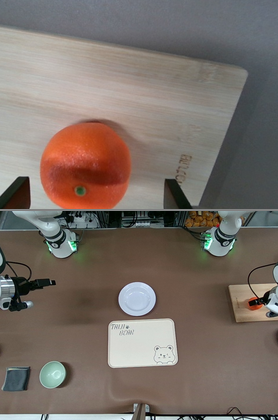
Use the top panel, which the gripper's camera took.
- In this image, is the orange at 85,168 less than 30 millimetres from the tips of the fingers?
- Yes.
